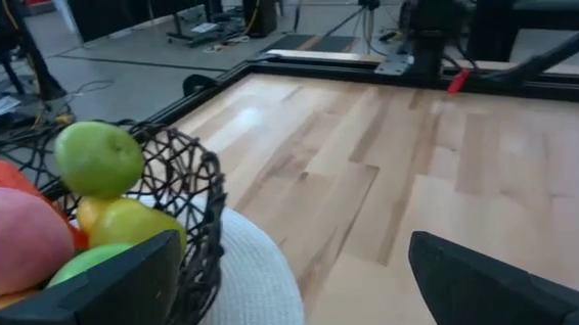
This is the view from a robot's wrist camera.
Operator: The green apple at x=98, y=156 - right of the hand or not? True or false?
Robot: false
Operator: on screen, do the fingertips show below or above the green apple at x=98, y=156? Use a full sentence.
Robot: The fingertips appear below the green apple at x=98, y=156 in the shot.
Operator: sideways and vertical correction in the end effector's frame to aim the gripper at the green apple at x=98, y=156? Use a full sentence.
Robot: The alignment correction needed for the green apple at x=98, y=156 in gripper coordinates is 6.8in to the left and 1.0in down.
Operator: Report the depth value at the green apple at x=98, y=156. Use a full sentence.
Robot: The green apple at x=98, y=156 appears at a camera distance of 12.5in.
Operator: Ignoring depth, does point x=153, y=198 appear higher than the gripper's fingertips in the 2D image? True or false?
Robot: True.
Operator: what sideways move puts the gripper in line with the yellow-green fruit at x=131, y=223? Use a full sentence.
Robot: To line the gripper up with the yellow-green fruit at x=131, y=223, it needs to move 5.1in to the left.
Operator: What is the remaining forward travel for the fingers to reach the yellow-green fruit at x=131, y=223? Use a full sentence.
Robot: The approach-axis offset between the TCP and the yellow-green fruit at x=131, y=223 is 6.4in.
